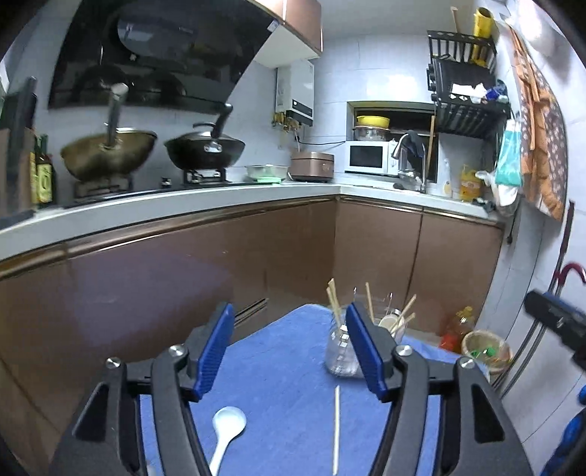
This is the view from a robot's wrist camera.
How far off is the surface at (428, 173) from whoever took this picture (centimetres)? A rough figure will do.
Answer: 126
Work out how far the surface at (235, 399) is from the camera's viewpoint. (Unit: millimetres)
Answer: 328
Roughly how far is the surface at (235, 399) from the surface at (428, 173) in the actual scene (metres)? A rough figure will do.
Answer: 1.53
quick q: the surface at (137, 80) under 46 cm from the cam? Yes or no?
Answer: no
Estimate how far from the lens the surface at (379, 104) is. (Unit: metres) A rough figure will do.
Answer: 1.45
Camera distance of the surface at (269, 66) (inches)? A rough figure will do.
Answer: 49
